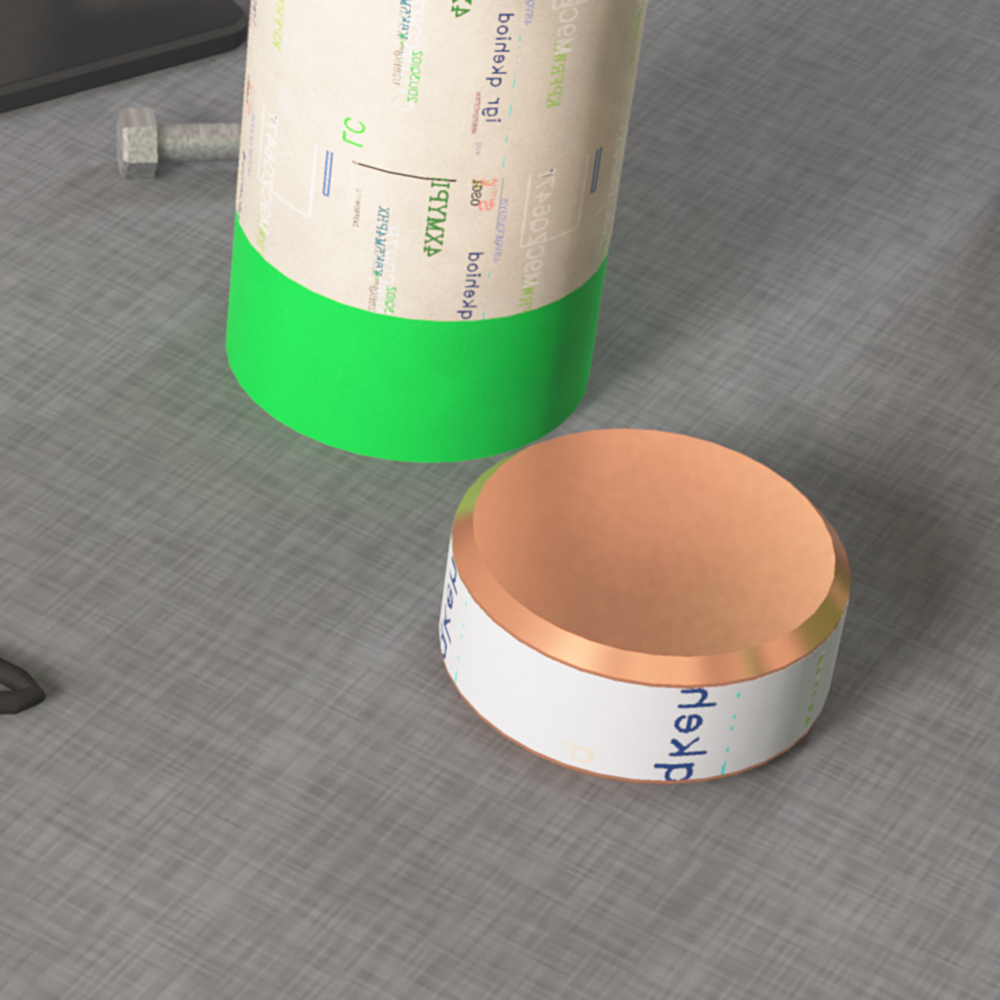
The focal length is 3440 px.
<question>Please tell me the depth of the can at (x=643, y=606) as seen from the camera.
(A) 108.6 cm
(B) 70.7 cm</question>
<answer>(B) 70.7 cm</answer>
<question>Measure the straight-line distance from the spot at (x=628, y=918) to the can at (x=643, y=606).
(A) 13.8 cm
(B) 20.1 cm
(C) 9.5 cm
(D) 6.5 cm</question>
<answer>(D) 6.5 cm</answer>
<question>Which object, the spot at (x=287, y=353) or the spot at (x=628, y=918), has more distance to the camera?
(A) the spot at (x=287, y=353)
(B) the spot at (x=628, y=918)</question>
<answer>(A) the spot at (x=287, y=353)</answer>
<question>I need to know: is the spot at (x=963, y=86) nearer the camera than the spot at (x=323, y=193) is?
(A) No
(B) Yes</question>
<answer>(A) No</answer>
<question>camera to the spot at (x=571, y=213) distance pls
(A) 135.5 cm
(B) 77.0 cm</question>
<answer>(B) 77.0 cm</answer>
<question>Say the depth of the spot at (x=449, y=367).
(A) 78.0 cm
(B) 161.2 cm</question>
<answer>(A) 78.0 cm</answer>
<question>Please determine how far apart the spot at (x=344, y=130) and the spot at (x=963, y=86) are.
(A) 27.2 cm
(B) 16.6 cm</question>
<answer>(A) 27.2 cm</answer>
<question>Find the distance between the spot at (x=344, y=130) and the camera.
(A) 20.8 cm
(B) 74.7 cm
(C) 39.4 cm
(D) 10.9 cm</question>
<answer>(B) 74.7 cm</answer>
